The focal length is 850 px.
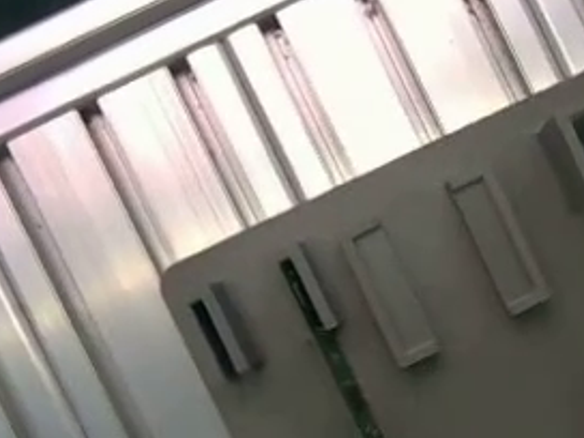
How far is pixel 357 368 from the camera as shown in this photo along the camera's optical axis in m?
0.332

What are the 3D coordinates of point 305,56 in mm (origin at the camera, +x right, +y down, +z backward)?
(7, -65, -353)

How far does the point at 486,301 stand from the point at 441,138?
0.219 feet

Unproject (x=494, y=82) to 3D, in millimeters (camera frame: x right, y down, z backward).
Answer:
(82, -55, -341)

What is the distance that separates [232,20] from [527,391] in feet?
0.620

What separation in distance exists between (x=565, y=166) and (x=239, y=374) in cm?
15.0

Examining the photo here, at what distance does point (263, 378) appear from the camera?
0.338 m

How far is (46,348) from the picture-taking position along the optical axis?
1.174 feet

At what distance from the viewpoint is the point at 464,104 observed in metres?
0.342

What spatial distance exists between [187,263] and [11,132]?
3.50 inches

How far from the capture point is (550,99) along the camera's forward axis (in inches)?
13.07

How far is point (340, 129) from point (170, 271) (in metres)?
0.088

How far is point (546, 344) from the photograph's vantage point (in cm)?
32.3

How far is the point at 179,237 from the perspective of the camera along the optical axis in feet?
1.159

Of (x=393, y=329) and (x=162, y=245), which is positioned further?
(x=162, y=245)

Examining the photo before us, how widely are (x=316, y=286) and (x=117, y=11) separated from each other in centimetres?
13.9

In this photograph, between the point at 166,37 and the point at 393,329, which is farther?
the point at 166,37

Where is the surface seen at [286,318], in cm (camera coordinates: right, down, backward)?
(-0.2, 3.9, -33.7)

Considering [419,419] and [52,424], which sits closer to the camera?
[419,419]

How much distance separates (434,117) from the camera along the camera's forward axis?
0.344m

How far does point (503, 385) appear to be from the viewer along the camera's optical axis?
0.324 m
